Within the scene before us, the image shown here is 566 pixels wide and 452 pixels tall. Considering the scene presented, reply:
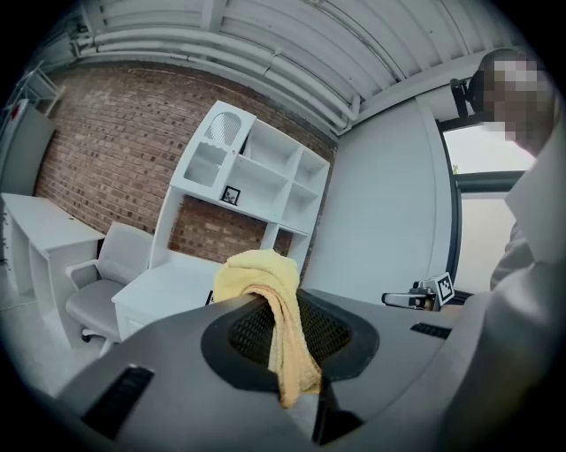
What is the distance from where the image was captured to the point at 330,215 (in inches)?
55.07

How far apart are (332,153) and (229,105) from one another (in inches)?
53.20

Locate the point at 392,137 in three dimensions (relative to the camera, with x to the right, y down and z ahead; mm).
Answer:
(1049, -858, 945)

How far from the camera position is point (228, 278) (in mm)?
102

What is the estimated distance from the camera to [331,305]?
0.242 ft

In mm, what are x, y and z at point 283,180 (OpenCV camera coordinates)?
(-7, -335, 970)

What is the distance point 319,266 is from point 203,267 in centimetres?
106.1

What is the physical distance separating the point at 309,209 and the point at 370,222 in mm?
527

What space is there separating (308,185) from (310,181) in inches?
1.96

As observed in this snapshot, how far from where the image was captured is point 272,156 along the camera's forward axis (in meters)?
1.091

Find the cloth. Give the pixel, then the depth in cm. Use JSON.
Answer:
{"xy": [264, 291], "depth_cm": 8.8}

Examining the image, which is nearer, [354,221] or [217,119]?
[217,119]

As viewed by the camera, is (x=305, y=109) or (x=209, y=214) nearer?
(x=209, y=214)

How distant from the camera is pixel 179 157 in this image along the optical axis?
0.840m

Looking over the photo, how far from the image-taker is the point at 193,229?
93.0 centimetres

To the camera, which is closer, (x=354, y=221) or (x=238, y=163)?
(x=238, y=163)

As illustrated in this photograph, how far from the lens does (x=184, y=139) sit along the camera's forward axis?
0.839 metres

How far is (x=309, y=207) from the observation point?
1.123m
